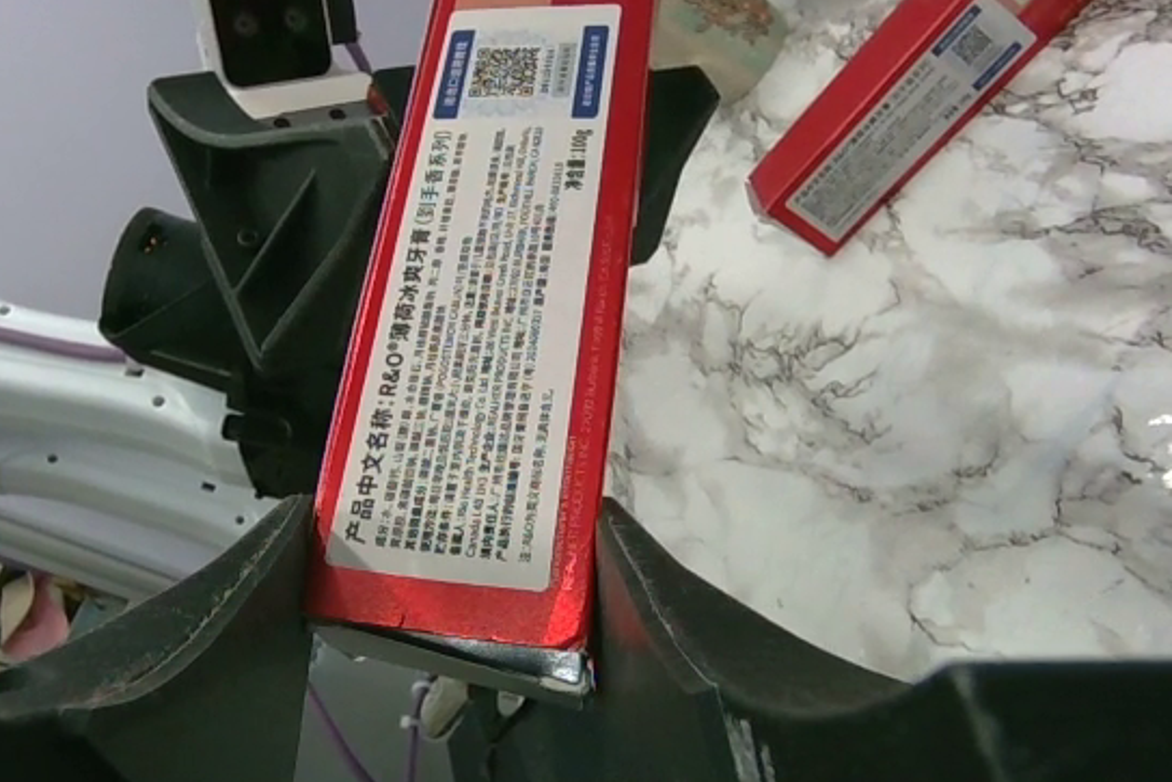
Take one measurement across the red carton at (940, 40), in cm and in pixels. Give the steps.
Physical size: about 5.9 cm
Endpoints: (902, 2), (994, 94)
Apparent size = sqrt((994 - 902)^2 + (94 - 2)^2) = 130 px
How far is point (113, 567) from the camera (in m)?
0.736
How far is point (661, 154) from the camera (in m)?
0.231
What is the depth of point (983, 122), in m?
0.386
